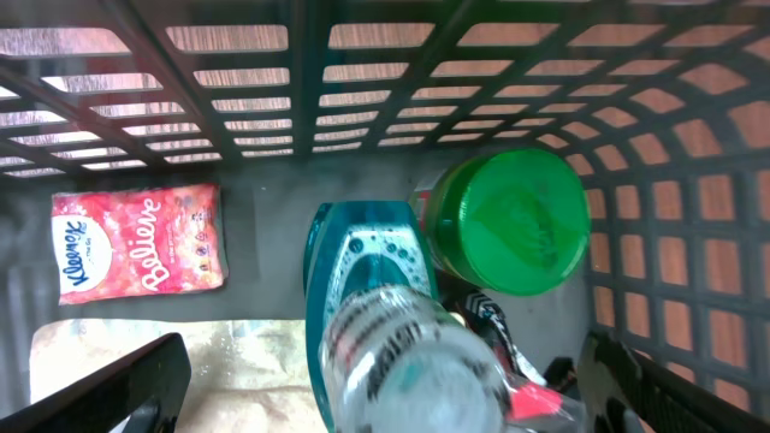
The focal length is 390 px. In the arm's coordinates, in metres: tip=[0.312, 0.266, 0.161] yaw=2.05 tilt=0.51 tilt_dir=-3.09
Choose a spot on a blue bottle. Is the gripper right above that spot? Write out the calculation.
Blue bottle: pixel (367, 253)
Going straight down, the gripper lands at: (381, 355)
Offset right in the picture ≈ -0.002 m
Offset up in the picture ≈ 0.024 m
Picture right, in the arm's axes = (cos(yaw), sin(yaw)) = (cos(2.05), sin(2.05)) = (-0.461, 0.887)
Picture up, in the arm's axes = (-sin(yaw), cos(yaw)) = (-0.887, -0.461)
Move = offset right · picture right + offset up · picture up = -0.002 · (-0.461, 0.887) + 0.024 · (-0.887, -0.461) = (-0.020, -0.013) m
Goal = tip + move = (0.312, 0.266) + (-0.020, -0.013) = (0.292, 0.253) m
Length of the move = √((-0.020)² + (-0.013)²) = 0.024 m
Lined up (within 0.02 m)? 0.024 ≥ 0.02, so no
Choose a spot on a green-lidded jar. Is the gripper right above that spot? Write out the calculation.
Green-lidded jar: pixel (501, 209)
Going straight down, the gripper lands at: (381, 355)
Offset right in the picture ≈ 0.067 m
Offset up in the picture ≈ 0.037 m
Picture right, in the arm's axes = (cos(yaw), sin(yaw)) = (cos(2.05), sin(2.05)) = (-0.461, 0.887)
Picture up, in the arm's axes = (-sin(yaw), cos(yaw)) = (-0.887, -0.461)
Move = offset right · picture right + offset up · picture up = 0.067 · (-0.461, 0.887) + 0.037 · (-0.887, -0.461) = (-0.064, 0.042) m
Goal = tip + move = (0.312, 0.266) + (-0.064, 0.042) = (0.248, 0.308) m
Length of the move = √((-0.064)² + 0.042²) = 0.077 m
Lined up (within 0.02 m)? 0.077 ≥ 0.02, so no
